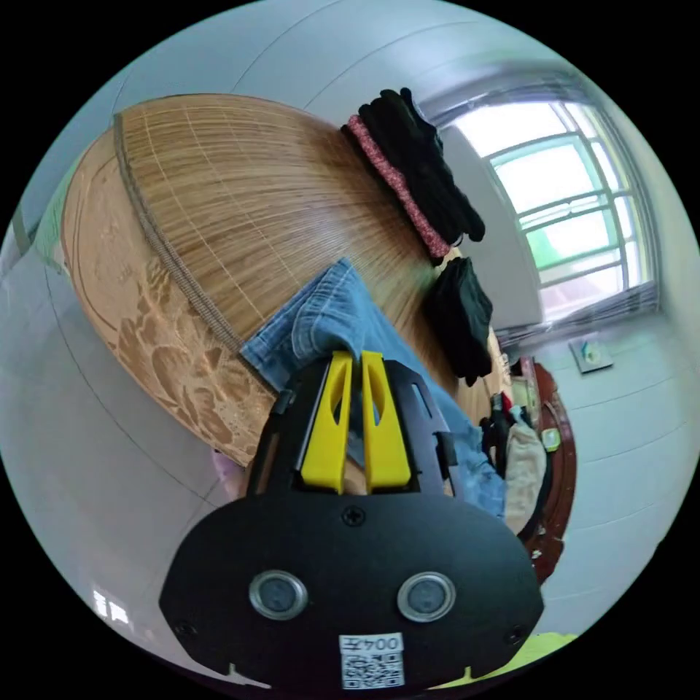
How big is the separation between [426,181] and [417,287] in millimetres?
442

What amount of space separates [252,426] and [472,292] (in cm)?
81.2

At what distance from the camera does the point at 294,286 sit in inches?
11.20

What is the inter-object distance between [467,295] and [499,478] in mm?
972

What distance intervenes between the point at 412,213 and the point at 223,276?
79.7 centimetres

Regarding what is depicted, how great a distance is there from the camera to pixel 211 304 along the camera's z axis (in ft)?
0.635

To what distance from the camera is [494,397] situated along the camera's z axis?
4.254 feet

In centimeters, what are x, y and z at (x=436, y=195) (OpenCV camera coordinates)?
(32.5, -61.5, 60.3)

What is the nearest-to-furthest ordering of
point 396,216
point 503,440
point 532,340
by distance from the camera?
1. point 396,216
2. point 503,440
3. point 532,340

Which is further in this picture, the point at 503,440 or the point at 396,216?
the point at 503,440

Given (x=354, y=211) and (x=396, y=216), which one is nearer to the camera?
(x=354, y=211)

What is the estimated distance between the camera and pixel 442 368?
0.647m

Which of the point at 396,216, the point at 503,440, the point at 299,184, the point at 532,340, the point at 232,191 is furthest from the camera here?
the point at 532,340

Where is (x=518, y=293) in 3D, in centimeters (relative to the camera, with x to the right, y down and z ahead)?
(242.4, -90.7, 232.7)

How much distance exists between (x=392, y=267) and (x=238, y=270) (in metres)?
0.429

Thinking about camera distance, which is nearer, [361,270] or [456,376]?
[361,270]

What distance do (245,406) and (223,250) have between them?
19.9 cm

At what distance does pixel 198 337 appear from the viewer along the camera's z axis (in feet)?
0.616

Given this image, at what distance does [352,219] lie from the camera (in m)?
0.450

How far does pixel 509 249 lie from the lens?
2.020 m

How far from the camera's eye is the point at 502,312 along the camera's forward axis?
8.598 feet

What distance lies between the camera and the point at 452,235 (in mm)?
702

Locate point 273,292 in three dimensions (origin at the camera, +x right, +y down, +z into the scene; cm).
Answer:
(-10.5, -8.6, 25.8)
